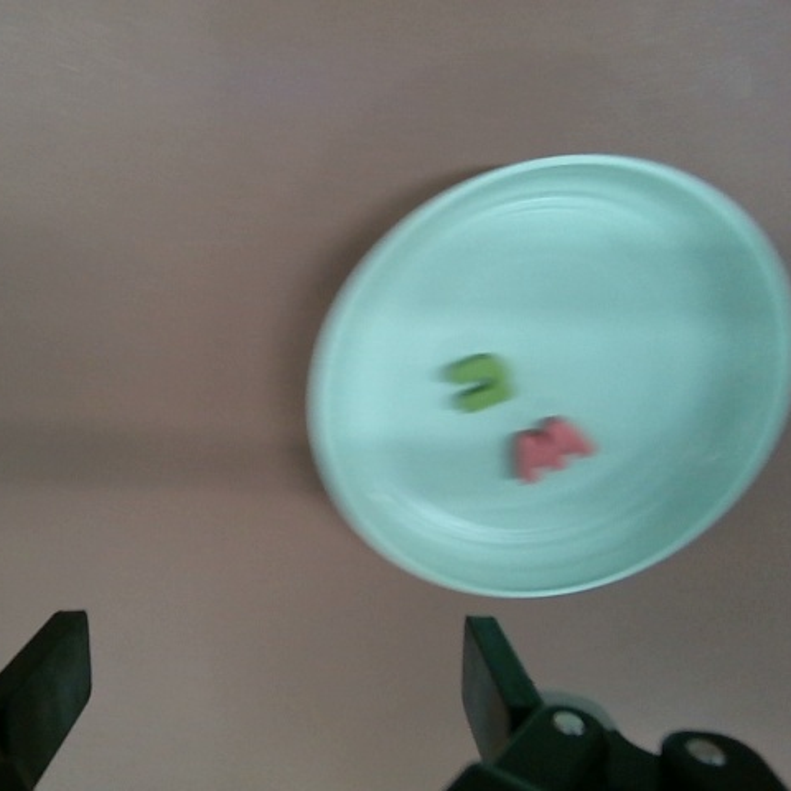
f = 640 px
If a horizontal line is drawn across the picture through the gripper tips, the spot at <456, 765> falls below it.
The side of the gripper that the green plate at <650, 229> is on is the right.
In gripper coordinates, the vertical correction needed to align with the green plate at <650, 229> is 0.116 meters up.
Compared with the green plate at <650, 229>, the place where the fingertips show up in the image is lower.
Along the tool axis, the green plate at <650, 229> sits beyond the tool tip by 0.103 meters.
